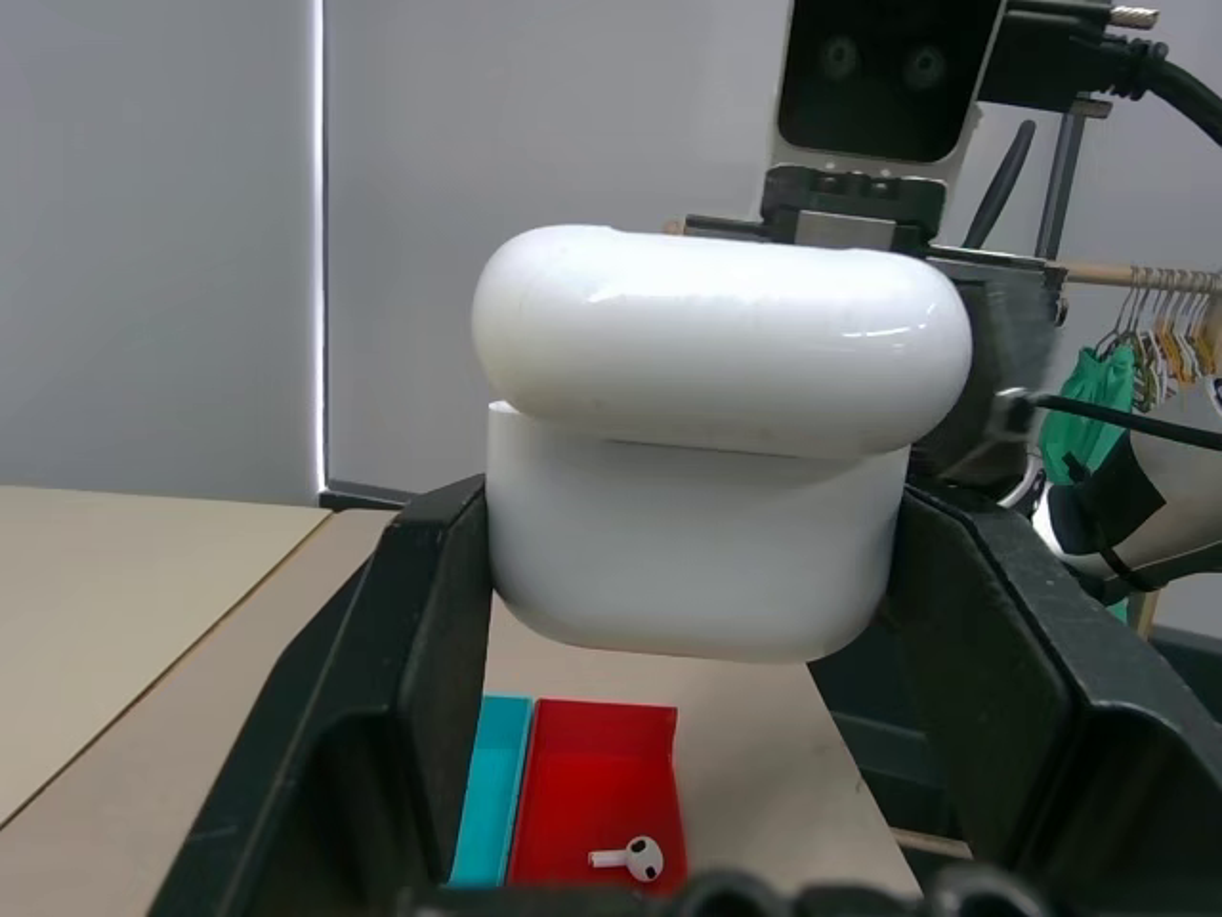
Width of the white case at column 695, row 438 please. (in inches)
1.9 inches wide.
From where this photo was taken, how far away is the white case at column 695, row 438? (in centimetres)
Close to 7.9 centimetres.
